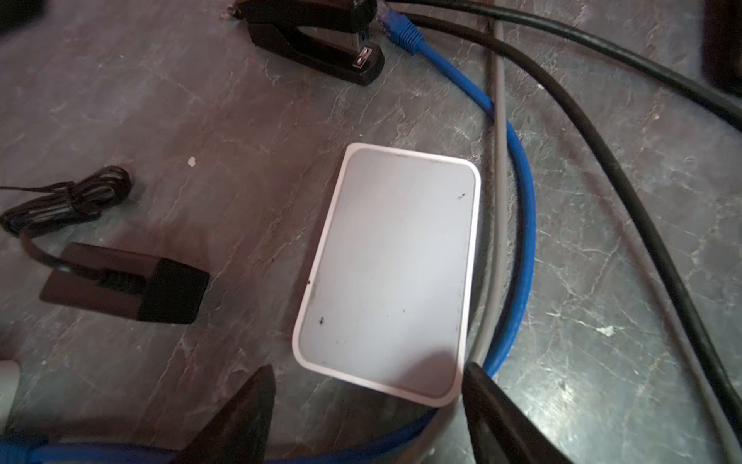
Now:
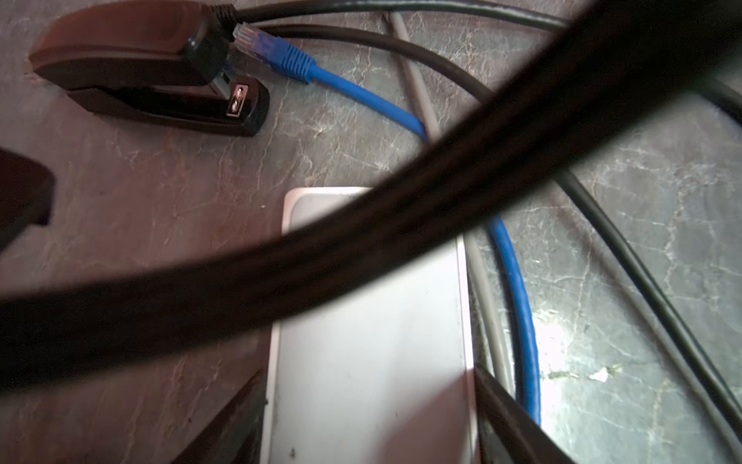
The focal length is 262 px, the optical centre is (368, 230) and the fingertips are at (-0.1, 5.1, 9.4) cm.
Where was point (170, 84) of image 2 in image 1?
[329, 29]
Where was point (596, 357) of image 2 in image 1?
[605, 316]
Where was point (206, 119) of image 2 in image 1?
[337, 64]
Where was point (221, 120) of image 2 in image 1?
[347, 68]
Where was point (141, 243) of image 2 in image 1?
[267, 136]
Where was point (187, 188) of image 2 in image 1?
[308, 109]
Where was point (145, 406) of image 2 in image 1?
[244, 241]
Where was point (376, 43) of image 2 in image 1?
[478, 41]
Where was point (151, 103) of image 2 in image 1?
[301, 44]
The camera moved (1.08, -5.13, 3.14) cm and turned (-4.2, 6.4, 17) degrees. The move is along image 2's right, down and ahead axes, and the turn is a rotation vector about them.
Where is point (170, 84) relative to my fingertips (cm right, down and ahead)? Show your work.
In image 1: (329, 29)
Lens distortion: small, but non-square pixels can throw off triangulation
Estimated depth ≈ 11.1 cm
Right of the camera ≈ -8.4 cm
Down from the camera ≈ -5.8 cm
From the fingertips = (right, down, depth) - fingertips = (-8.4, -5.8, 11.1) - (-0.1, 5.1, 9.4) = (-8.3, -10.9, 1.7) cm
Is that point where the fingertips would close? no
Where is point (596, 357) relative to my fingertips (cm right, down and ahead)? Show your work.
In image 1: (605, 316)
Lens distortion: small
Corrected for the turn = (605, 316) rotated by (4.2, -6.4, -17) degrees = (565, 228)
Parallax in y = 228 - 357 = -129 px
Pixels from centre = 228 - 230 = -2 px
Depth = (focal length * move down - pixels from centre * move ahead) / parallax = (262 * (-5.13) - (-2) * 3.14) / (-129) = (-1344.06 - (-6.28)) / (-129) = -1337.78 / (-129) = 10.4 cm
Right of the camera ≈ 9.1 cm
Down from the camera ≈ 4.7 cm
From the fingertips = (right, down, depth) - fingertips = (9.1, 4.7, 10.4) - (-0.1, 5.1, 9.4) = (9.2, -0.4, 1.0) cm
Is that point where the fingertips would close? no
